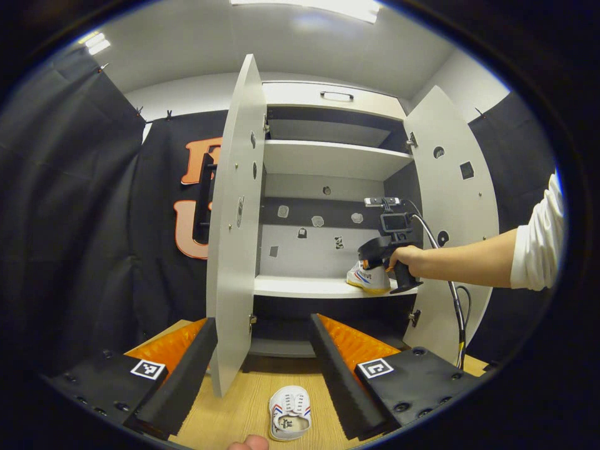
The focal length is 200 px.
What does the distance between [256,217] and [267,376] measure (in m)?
0.56

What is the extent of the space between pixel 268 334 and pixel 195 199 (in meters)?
0.70

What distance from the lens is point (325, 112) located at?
0.56 meters

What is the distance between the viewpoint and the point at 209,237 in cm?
20.9

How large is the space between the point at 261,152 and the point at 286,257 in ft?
1.49

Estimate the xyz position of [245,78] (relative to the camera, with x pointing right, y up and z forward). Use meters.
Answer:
(-0.080, 0.302, 0.258)

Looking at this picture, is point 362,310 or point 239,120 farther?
point 362,310

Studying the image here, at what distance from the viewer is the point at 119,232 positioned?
57.5 cm

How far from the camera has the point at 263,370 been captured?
484 millimetres

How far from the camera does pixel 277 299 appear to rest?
682mm

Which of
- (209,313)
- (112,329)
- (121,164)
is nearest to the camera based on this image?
(209,313)

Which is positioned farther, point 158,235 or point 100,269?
point 158,235

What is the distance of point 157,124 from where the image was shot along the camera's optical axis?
31.66 inches

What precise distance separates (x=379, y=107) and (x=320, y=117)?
219mm

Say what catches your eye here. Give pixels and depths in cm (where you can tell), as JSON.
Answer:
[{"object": "cabinet", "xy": [332, 156], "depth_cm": 60.5}, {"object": "floor", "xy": [238, 406]}]

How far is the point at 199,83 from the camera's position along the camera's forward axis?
3.633 feet

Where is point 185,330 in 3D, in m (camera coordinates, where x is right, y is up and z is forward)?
(-0.077, -0.086, 0.106)

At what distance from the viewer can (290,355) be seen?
450 millimetres
